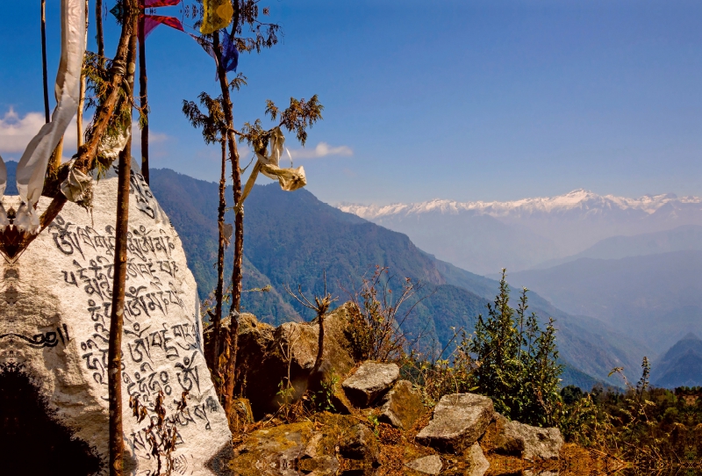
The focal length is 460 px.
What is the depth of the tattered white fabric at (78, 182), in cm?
378.3
